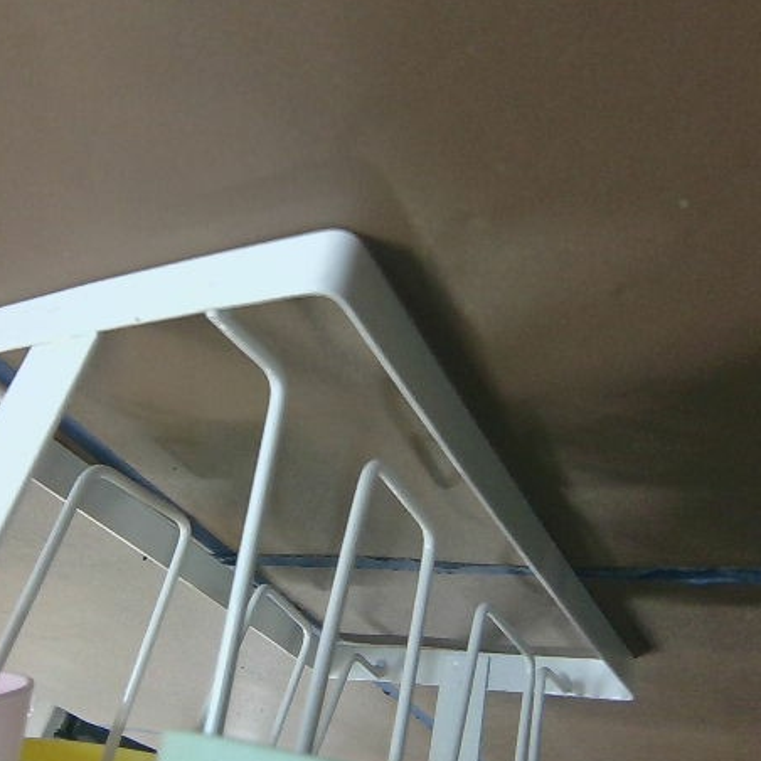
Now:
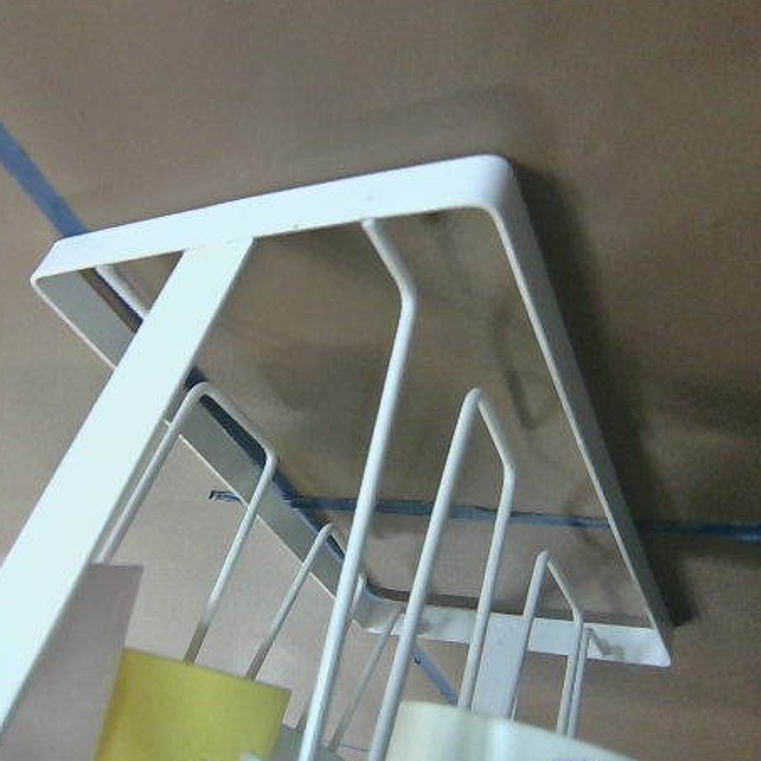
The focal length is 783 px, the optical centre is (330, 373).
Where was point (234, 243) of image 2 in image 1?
[79, 337]
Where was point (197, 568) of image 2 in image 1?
[149, 619]
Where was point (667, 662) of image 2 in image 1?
[626, 695]
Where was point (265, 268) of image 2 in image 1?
[135, 348]
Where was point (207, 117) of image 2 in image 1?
[30, 203]
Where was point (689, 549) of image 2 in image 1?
[638, 592]
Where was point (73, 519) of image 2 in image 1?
out of view
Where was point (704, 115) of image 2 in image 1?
[564, 179]
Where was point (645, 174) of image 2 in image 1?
[512, 242]
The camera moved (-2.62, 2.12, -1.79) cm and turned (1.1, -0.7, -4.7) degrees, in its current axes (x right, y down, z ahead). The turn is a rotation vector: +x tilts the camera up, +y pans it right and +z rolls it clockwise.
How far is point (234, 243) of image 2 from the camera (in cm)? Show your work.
Same point in image 1: (79, 337)
Lens distortion: small
With the camera's turn undone = (79, 337) rotated by (-1.1, 0.7, 4.7) degrees = (93, 332)
Parallax in x = 93 − 234 = -141 px
Pixels from centre = 93 − 330 = -237 px
Depth = (focal length × move right − pixels from centre × move ahead) / parallax = (783 × (-2.62) − (-237) × (-1.79)) / (-141) = (-2051.46 − 424.23) / (-141) = -2475.69 / (-141) = 17.6 cm
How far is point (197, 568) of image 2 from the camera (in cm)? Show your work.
Same point in image 1: (149, 619)
Lens distortion: small
With the camera's turn undone = (149, 619) rotated by (-1.1, 0.7, 4.7) degrees = (138, 619)
Parallax in x = 138 − 197 = -59 px
Pixels from centre = 138 − 330 = -192 px
Depth = (focal length × move right − pixels from centre × move ahead) / parallax = (783 × (-2.62) − (-192) × (-1.79)) / (-59) = (-2051.46 − 343.68) / (-59) = -2395.14 / (-59) = 40.6 cm
